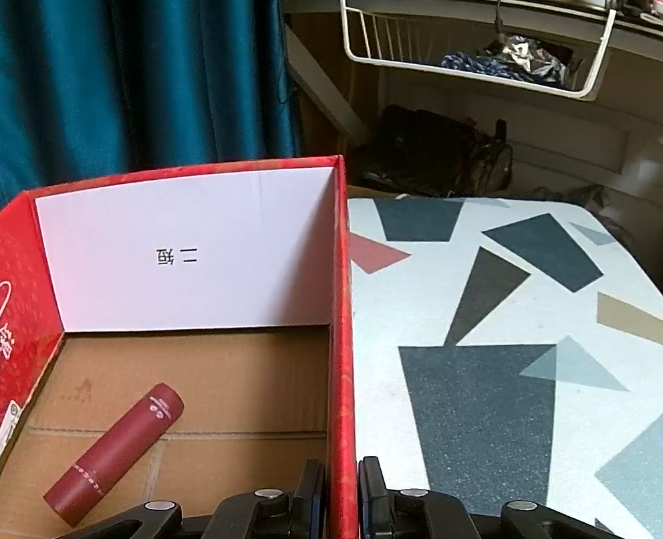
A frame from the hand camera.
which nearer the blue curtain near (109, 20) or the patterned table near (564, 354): the patterned table
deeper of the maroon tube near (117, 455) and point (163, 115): point (163, 115)
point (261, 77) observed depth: 707 millimeters
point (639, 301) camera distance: 405 millimeters
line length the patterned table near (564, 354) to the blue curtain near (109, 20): 601 millimeters
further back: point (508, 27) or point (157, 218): point (508, 27)
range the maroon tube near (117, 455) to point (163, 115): 459 millimeters
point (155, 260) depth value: 333 millimeters
